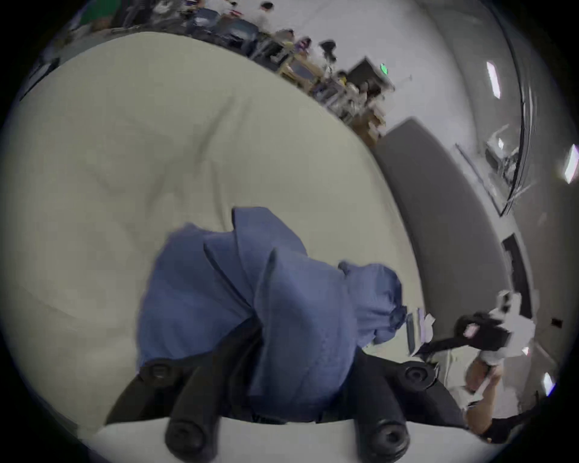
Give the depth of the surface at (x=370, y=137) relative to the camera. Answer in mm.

4255

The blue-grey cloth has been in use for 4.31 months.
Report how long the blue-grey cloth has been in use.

4.31 months

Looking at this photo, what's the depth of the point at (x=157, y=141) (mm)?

199

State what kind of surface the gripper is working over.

It is working over a smooth, pale cream tabletop.

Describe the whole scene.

A black gripper is over a crumpled piece of blue-grey cloth on a pale tabletop. A grey partition runs along the right side, with part of a person's hand and a blurry white and dark device near the lower right. People and furniture are visible in the background of a large indoor room.

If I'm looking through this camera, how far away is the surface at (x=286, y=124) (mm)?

491

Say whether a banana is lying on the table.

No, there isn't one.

